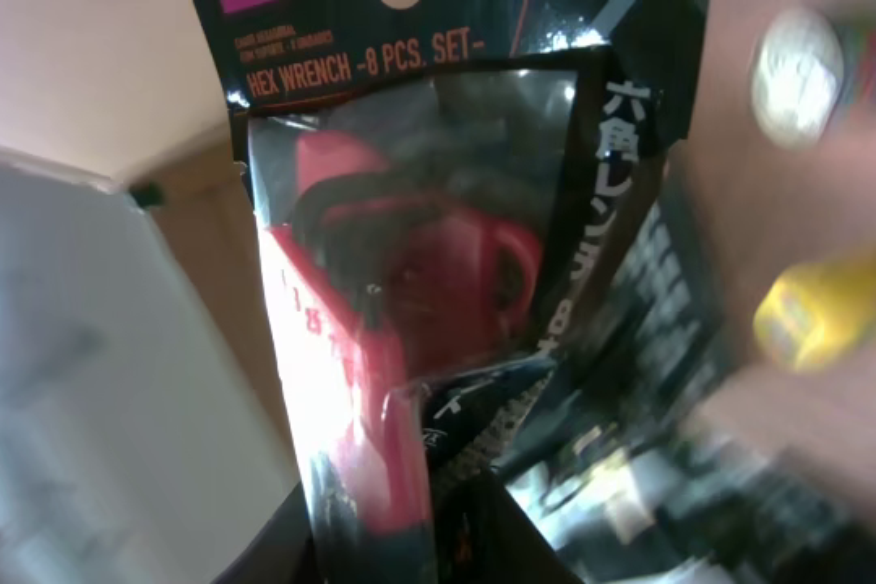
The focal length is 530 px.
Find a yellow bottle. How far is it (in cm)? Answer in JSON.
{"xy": [839, 302], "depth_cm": 34.0}
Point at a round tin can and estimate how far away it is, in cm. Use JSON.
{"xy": [824, 57], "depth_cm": 32.3}
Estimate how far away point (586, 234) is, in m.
0.08
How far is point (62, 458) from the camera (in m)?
2.42
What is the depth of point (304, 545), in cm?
6.4
